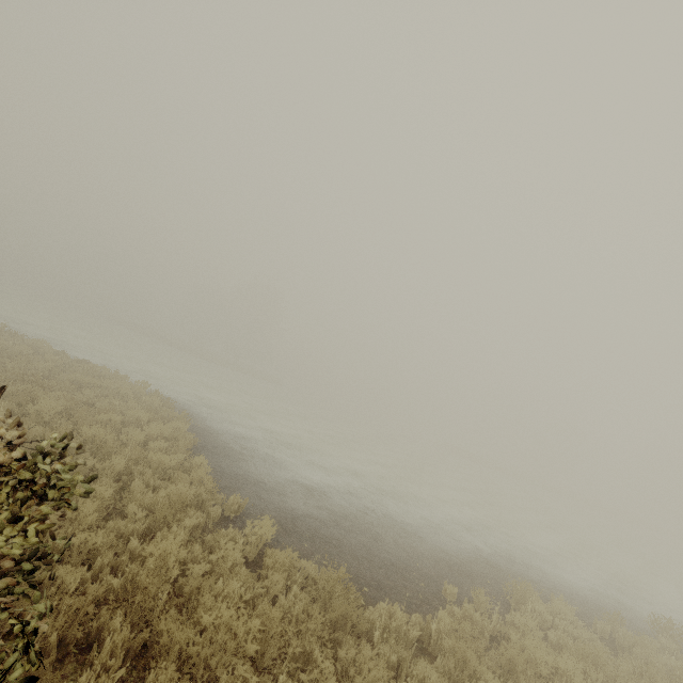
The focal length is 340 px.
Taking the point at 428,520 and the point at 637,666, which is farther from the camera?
the point at 428,520

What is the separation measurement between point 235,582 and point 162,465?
12.4ft

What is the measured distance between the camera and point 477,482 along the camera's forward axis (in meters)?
31.7

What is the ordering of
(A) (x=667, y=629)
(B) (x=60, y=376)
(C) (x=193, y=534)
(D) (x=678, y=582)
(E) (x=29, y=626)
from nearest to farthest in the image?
(E) (x=29, y=626)
(C) (x=193, y=534)
(A) (x=667, y=629)
(B) (x=60, y=376)
(D) (x=678, y=582)

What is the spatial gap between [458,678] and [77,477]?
553 cm

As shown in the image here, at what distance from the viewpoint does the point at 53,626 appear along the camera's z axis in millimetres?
3428

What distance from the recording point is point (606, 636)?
8516mm

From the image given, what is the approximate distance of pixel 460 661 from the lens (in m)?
4.90

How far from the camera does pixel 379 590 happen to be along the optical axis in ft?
22.3

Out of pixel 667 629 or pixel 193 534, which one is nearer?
pixel 193 534

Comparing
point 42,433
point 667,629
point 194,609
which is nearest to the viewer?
point 194,609

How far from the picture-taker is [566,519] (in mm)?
30047

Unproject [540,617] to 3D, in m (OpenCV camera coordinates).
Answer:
(4.59, 6.36, 7.87)

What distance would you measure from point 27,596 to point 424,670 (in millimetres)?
4639

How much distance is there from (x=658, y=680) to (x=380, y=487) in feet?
33.2

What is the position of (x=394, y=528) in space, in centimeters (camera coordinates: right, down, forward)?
(164, 582, 1062)

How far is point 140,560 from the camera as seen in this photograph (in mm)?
4938

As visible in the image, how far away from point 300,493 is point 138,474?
196 inches
